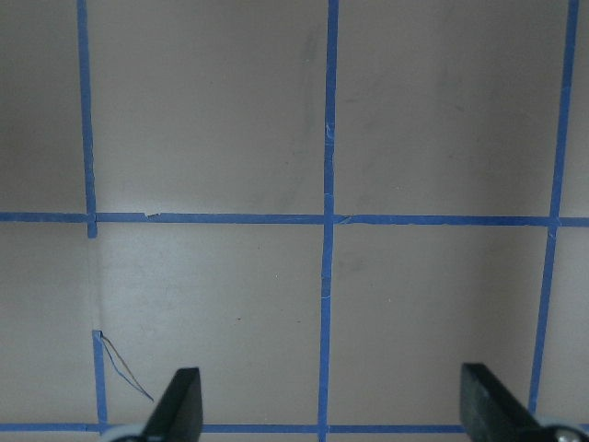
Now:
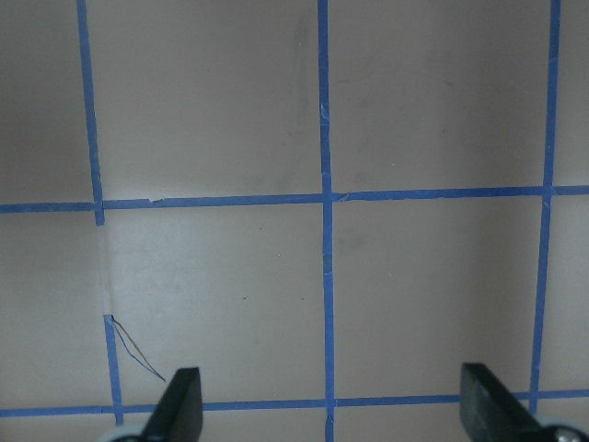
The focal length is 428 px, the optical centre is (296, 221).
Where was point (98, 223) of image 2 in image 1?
[90, 235]
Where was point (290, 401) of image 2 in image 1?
[281, 425]
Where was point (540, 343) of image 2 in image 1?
[539, 375]
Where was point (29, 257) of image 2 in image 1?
[17, 268]
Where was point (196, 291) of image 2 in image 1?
[189, 309]
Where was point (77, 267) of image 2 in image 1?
[67, 280]
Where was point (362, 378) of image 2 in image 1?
[356, 404]
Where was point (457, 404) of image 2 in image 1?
[452, 434]
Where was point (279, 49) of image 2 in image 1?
[286, 65]
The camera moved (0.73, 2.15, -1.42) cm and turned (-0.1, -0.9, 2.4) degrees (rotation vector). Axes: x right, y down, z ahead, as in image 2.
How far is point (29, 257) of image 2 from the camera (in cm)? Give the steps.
Match in image 1: (17, 268)
Lens distortion: small
Without the rotation = (17, 268) rotated by (0.1, 0.9, -2.4) degrees = (29, 278)
Disparity in y = 278 − 257 = 21 px
Pixels from centre = 278 − 221 = 57 px
Depth = (focal length × move down − pixels from centre × move ahead) / disparity = (428 × 2.15 − 57 × (-1.42)) / 21 = (920.2 − (-80.94)) / 21 = 1001.14 / 21 = 47.7 cm
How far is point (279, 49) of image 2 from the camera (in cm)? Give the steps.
Match in image 1: (286, 65)
Lens distortion: small
Without the rotation = (286, 65) rotated by (0.1, 0.9, -2.4) degrees = (286, 65)
Disparity in y = 65 − 49 = 16 px
Pixels from centre = 65 − 221 = -156 px
Depth = (focal length × move down − pixels from centre × move ahead) / disparity = (428 × 2.15 − (-156) × (-1.42)) / 16 = (920.2 − 221.52) / 16 = 698.68 / 16 = 43.7 cm
